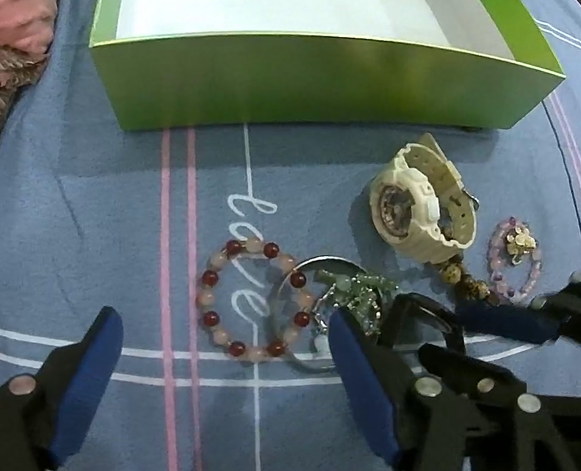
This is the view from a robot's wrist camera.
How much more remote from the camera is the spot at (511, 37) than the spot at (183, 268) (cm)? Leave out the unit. 3.5
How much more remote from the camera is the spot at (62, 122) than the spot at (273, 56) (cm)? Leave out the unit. 3.1
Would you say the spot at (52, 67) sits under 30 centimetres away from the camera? yes
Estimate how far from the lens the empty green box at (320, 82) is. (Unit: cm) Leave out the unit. 17.1
